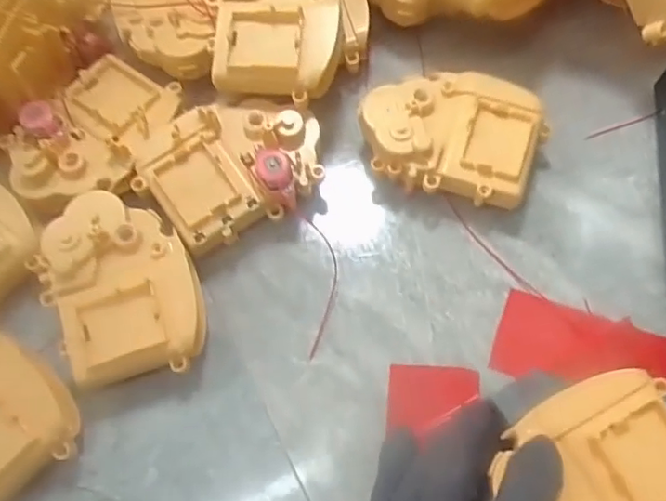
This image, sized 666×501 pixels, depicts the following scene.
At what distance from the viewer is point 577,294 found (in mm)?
321

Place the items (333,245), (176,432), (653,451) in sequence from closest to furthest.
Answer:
(653,451) < (176,432) < (333,245)

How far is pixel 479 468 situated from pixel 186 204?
0.198m

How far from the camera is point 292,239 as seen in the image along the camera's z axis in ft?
1.108

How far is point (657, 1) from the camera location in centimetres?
31.4

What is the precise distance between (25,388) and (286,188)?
16.1 centimetres

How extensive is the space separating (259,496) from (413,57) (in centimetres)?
27.9

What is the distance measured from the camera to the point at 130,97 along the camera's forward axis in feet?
1.146

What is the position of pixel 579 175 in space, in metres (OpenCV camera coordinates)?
(0.148, -0.045, 0.349)

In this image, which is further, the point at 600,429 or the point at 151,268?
the point at 151,268

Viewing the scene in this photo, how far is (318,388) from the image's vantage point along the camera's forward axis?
0.310 m

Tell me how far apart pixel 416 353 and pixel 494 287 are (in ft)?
0.190

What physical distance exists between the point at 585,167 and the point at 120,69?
28.4 cm

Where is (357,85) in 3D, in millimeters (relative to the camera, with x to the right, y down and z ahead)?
(16, -106, 380)

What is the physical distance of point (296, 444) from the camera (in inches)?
11.86

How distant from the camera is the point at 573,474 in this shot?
0.237m

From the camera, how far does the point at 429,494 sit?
0.795 ft

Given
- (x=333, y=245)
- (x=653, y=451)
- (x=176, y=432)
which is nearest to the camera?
(x=653, y=451)

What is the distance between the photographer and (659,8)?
12.40 inches

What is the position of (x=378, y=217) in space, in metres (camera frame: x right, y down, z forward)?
(0.027, -0.019, 0.345)

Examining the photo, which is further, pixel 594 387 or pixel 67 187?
pixel 67 187

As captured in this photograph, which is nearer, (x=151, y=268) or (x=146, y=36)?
(x=151, y=268)

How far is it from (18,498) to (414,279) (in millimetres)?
227
